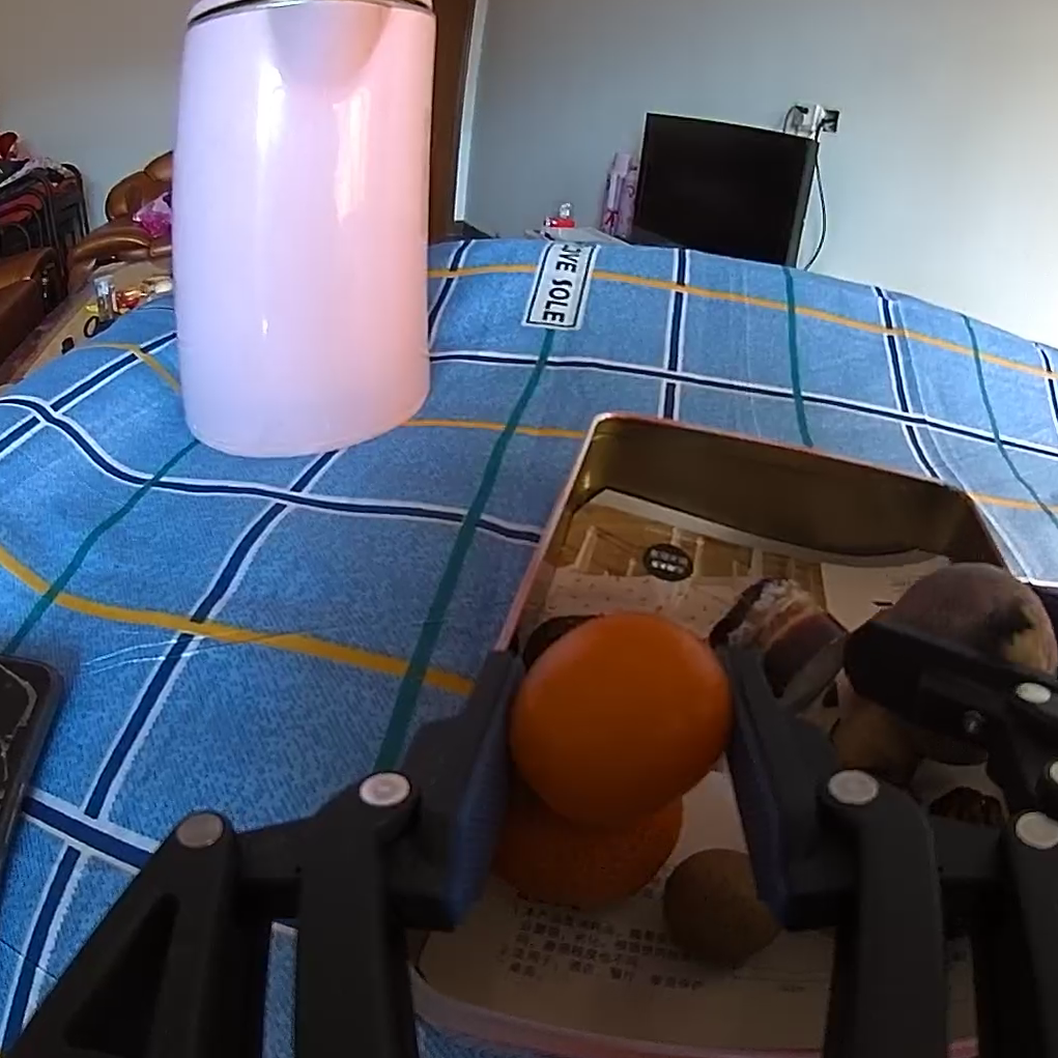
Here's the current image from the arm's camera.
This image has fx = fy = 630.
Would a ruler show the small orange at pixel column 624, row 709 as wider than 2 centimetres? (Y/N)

Y

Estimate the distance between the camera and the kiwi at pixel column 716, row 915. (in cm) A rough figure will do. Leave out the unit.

11

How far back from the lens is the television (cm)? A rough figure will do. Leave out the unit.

166

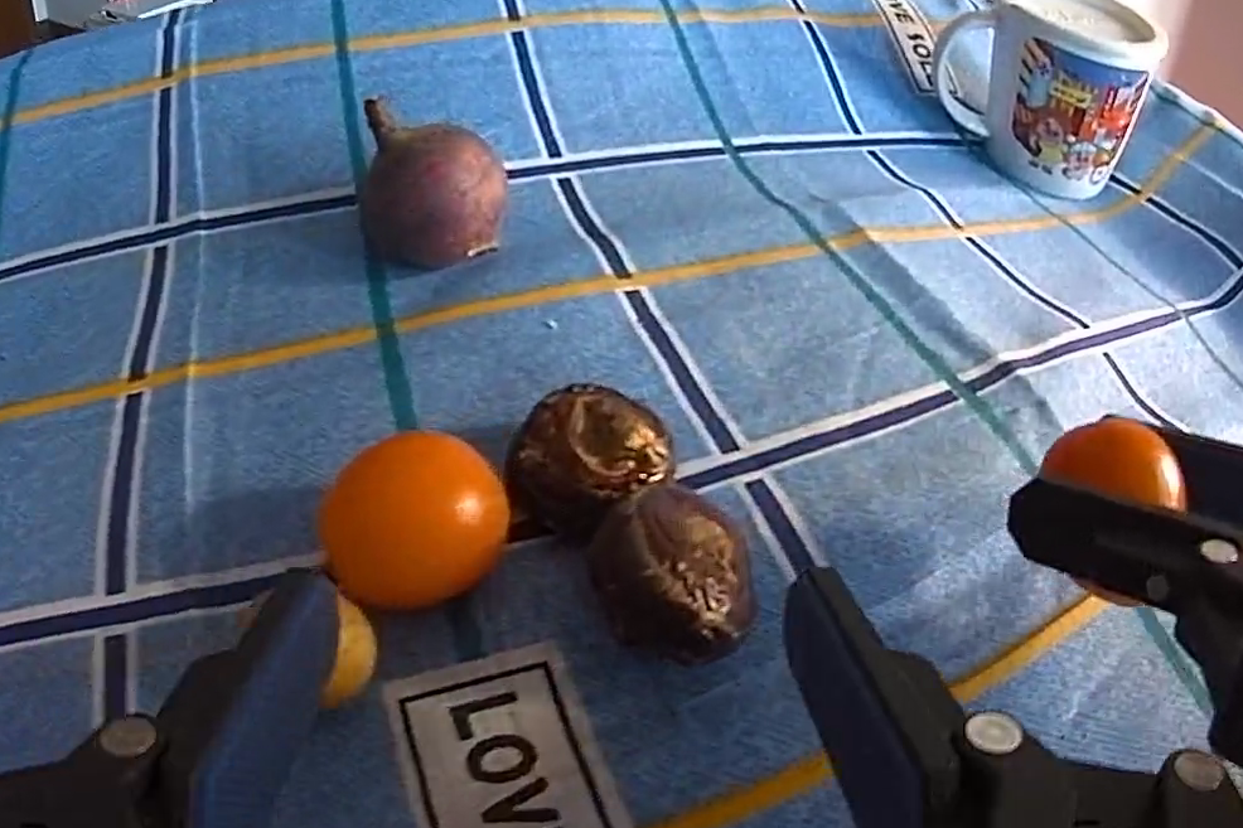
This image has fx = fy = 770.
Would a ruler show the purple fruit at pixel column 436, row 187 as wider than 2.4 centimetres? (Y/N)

Y

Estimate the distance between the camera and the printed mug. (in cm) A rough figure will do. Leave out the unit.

27

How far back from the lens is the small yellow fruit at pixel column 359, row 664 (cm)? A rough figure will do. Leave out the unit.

13

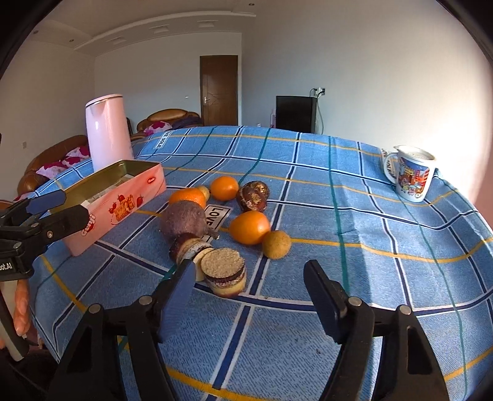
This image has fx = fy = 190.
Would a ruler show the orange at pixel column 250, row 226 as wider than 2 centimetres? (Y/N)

Y

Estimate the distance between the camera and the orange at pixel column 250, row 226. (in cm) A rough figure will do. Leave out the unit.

18

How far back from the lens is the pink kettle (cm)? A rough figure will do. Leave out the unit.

37

